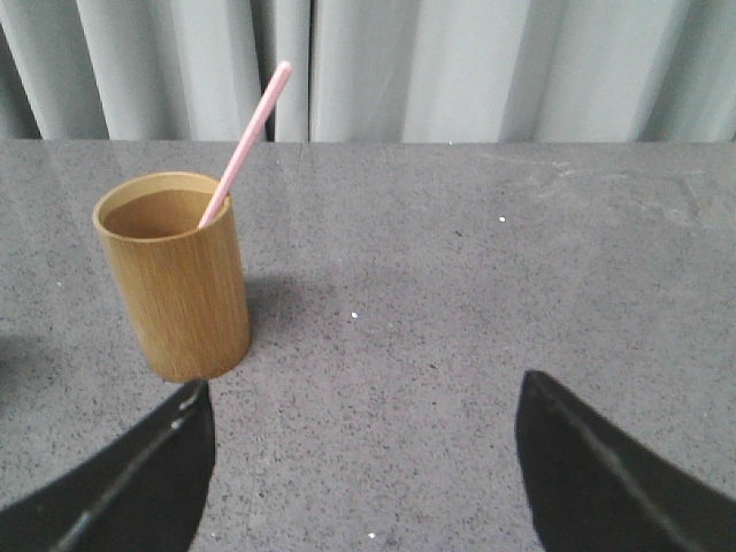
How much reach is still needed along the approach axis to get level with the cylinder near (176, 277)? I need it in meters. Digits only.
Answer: 0.220
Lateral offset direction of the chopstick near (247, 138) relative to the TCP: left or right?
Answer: left
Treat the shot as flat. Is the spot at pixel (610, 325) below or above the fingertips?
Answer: above
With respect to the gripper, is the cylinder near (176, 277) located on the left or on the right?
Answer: left
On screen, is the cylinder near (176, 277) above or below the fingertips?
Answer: above
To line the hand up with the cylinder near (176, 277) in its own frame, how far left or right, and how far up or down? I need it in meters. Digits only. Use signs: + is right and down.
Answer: [-0.118, 0.058]
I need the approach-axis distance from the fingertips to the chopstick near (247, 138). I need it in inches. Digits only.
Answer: 9.8
